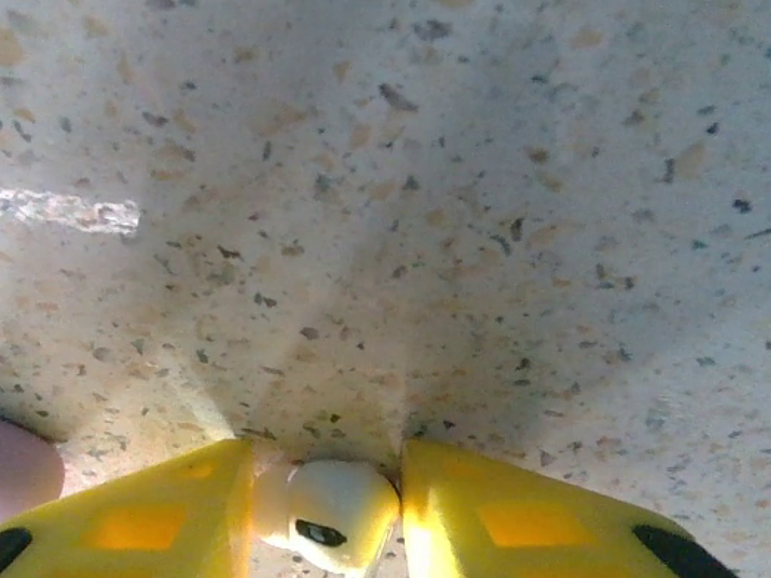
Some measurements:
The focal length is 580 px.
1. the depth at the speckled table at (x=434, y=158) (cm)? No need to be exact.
Depth: 6 cm.
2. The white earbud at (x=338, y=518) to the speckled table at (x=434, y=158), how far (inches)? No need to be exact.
Approximately 2 in.
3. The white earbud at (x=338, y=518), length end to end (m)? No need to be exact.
Maybe 0.02 m.
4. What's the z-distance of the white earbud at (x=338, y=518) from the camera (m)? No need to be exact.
Around 0.08 m.
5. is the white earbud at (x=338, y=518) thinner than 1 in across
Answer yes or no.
Yes
